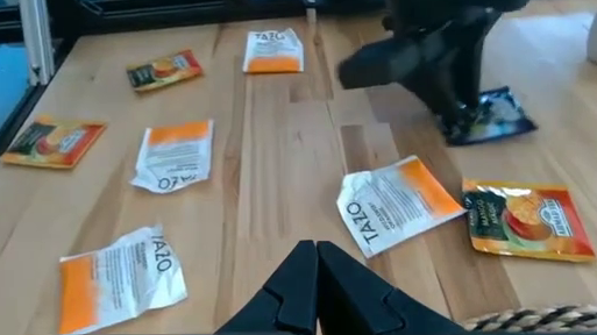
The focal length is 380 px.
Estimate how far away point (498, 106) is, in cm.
33.9
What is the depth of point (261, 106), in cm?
36.9
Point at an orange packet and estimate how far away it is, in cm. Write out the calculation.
Pixel: (521, 222)
Endpoints: (467, 217), (582, 224)
Apparent span = sqrt((582 - 467)^2 + (224 - 217)^2) = 115 px
True span ≈ 7.5 cm
Depth = focal length * true span / apparent span = 380 * 7.5 / 115 = 24.8 cm
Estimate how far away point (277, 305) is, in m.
0.07
